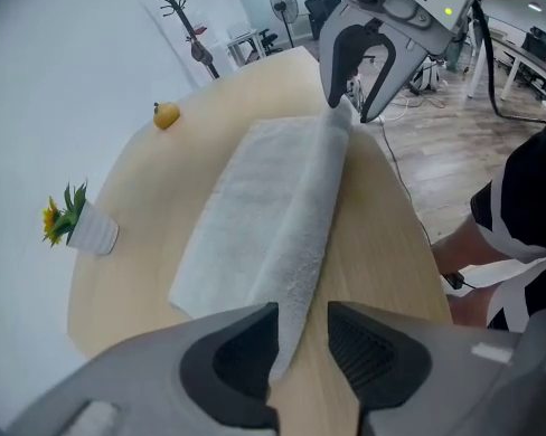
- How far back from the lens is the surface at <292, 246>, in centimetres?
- 14.5 centimetres
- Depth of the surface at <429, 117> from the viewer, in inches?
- 38.6 inches
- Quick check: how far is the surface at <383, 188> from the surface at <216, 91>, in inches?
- 24.9 inches
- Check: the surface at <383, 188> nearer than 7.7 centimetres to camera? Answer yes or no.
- no
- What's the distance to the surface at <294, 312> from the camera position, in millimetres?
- 125 millimetres
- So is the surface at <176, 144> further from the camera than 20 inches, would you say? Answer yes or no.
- no
